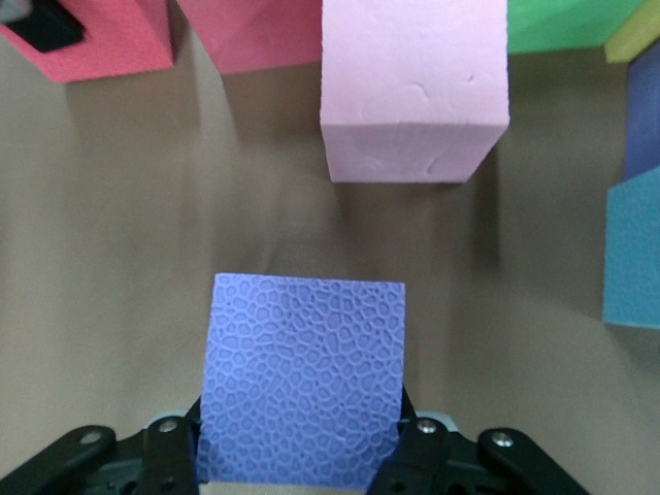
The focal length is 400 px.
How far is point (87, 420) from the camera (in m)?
0.183
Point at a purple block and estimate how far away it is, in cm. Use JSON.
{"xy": [642, 134], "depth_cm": 17.0}
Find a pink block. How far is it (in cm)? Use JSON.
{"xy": [416, 87], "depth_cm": 12.9}
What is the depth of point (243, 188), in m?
0.192
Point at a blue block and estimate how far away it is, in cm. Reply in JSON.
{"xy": [631, 304], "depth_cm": 15.3}
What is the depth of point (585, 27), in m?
0.172
